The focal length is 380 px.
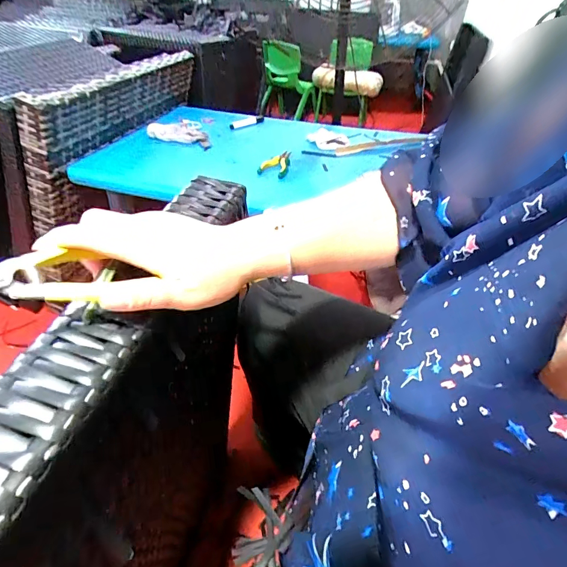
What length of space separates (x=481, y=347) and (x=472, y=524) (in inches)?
3.72

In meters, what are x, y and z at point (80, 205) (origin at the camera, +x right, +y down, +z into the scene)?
(-0.559, -0.215, 1.060)

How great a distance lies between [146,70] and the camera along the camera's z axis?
116.6 cm

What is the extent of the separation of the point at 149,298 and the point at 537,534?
24.0 centimetres

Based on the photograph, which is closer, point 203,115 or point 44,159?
point 44,159

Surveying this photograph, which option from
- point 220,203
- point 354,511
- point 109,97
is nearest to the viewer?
point 354,511

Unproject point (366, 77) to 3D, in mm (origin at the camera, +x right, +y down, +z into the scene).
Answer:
(545, -1354, 2532)

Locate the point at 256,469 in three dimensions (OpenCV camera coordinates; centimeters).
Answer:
(-6.6, 45.1, 93.0)

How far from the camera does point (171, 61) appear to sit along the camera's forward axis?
128.2cm

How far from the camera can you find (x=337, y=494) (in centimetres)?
34.0

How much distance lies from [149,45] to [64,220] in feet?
3.58

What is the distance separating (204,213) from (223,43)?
4.559ft

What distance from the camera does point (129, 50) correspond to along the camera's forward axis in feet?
5.62

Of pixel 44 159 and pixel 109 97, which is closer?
pixel 44 159

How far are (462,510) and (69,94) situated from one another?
1061 mm

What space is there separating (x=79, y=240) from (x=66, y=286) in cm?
4.1

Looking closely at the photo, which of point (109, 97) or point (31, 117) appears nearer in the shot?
point (31, 117)

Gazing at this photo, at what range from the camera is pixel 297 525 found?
448 millimetres

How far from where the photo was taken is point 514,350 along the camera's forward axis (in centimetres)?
20.6

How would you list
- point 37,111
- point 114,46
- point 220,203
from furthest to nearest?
point 114,46 > point 37,111 > point 220,203

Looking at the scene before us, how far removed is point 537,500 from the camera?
16.0 centimetres

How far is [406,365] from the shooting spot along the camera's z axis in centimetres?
26.5

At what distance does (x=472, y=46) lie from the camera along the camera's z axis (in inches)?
75.42
